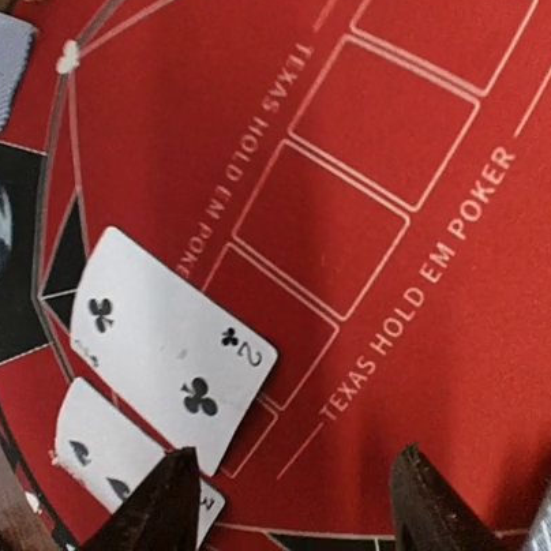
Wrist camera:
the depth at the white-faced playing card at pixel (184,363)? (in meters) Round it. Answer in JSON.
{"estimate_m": 0.15}
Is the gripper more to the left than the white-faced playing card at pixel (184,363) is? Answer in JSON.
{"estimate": false}
